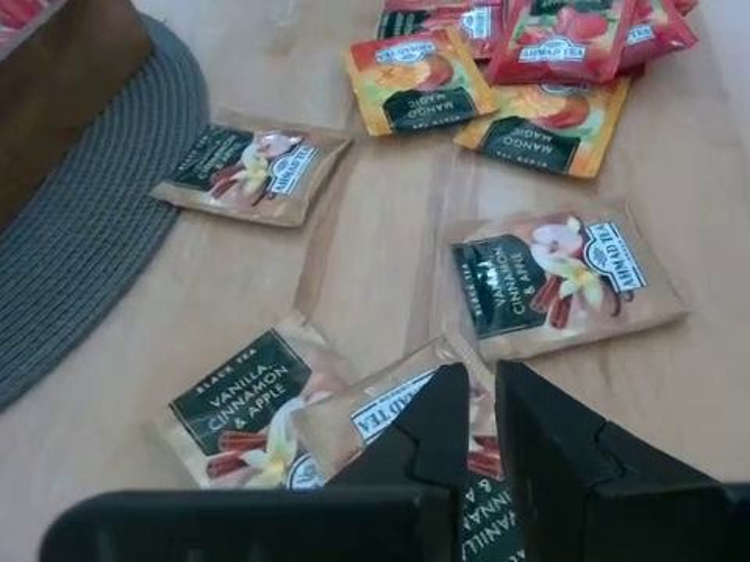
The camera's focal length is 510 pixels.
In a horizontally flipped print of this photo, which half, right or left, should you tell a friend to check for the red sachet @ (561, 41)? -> left
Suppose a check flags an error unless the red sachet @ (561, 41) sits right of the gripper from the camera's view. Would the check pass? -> yes
